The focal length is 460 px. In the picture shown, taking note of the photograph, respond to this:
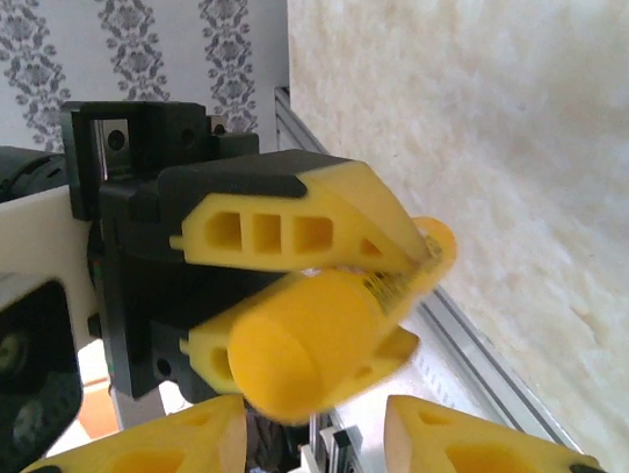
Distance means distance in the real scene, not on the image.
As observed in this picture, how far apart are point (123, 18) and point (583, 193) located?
608 mm

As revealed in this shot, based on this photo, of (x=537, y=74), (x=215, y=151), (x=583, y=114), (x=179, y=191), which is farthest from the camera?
(x=537, y=74)

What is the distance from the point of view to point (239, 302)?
0.484 feet

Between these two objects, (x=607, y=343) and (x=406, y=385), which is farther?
(x=406, y=385)

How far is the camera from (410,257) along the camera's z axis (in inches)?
4.53

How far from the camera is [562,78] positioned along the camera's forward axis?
0.781ft

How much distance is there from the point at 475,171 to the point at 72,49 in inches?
22.24

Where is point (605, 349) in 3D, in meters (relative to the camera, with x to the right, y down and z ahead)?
(0.161, 0.062, 0.250)

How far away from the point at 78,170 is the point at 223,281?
0.197 ft

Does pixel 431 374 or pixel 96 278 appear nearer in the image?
pixel 96 278

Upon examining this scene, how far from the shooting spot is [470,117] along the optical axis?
31.3 cm

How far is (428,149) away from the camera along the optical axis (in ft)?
1.217

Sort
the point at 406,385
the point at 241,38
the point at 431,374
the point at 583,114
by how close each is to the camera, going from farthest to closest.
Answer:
the point at 241,38 > the point at 406,385 > the point at 431,374 > the point at 583,114

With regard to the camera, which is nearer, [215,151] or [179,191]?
[179,191]

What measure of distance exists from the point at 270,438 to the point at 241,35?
2.530 meters

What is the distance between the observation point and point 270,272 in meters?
0.174

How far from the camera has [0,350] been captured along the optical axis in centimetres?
9.5

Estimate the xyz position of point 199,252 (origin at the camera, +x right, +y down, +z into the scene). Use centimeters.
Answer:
(-3.1, 0.4, 12.2)

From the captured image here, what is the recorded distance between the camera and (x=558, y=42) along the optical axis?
0.235m

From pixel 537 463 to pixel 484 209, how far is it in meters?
0.277

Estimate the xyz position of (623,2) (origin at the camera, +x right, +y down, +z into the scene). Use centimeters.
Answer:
(13.6, -10.2, 20.1)

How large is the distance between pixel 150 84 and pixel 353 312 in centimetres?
67.1

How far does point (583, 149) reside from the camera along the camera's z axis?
0.774 feet
